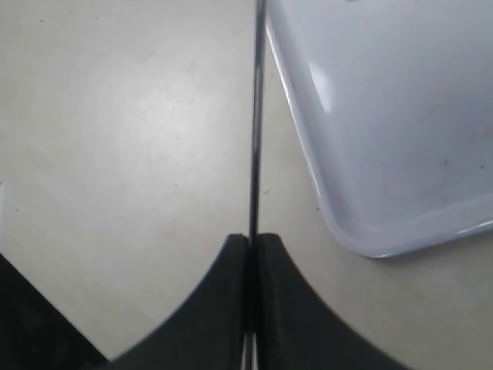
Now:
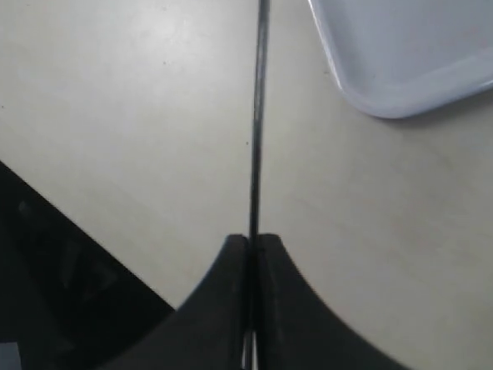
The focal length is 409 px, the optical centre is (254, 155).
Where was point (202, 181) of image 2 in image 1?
hidden
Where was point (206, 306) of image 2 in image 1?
on the gripper
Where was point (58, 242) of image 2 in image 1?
[58, 349]
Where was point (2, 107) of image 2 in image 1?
[15, 211]
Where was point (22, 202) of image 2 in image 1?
[25, 307]
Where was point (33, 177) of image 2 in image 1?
[39, 283]
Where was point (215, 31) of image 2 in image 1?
[221, 162]
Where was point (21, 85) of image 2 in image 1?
[35, 192]
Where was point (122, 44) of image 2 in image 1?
[136, 164]
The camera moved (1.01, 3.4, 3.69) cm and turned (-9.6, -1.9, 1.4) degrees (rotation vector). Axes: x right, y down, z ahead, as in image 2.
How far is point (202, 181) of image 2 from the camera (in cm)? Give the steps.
Same point in image 1: hidden, so can't triangulate
Depth ≈ 25.6 cm
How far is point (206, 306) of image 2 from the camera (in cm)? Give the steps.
Same point in image 1: it moves with the camera, so can't triangulate
Depth ≈ 7.9 cm
